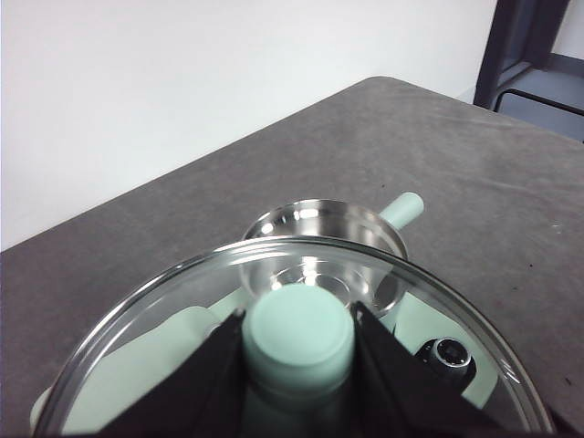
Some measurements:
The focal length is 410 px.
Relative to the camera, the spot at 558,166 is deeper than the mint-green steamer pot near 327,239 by 53.4cm.
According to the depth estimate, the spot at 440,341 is 38.3cm from the camera.
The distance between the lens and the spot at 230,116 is 76.3cm.
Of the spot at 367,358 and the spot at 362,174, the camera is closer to the spot at 367,358.
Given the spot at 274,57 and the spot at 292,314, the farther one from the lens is the spot at 274,57.
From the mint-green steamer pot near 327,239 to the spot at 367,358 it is 10.2cm.
